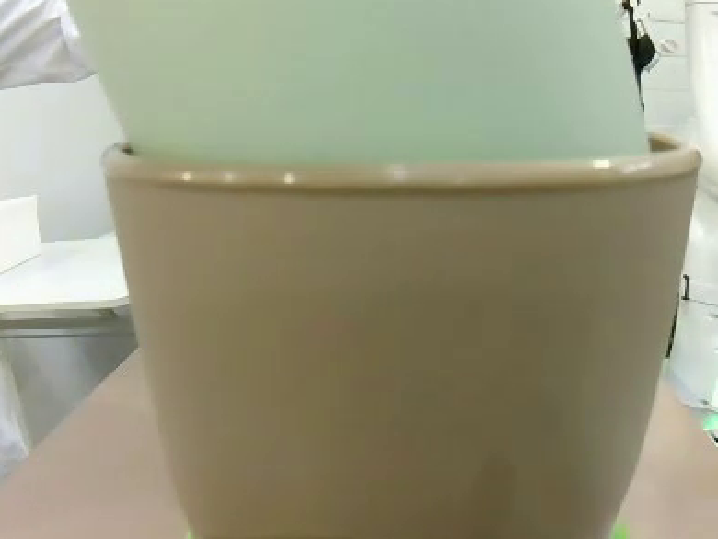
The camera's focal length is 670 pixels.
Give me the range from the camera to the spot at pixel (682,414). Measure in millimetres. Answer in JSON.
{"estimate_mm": 548}

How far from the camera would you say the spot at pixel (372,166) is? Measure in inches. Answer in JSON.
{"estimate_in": 2.3}

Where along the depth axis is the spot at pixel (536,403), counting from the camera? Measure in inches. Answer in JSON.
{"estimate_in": 2.6}

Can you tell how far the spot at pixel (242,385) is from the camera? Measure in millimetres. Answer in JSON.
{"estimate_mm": 66}

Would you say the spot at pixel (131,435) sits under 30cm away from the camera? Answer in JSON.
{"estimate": false}

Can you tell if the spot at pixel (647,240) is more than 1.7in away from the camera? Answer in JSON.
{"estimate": true}

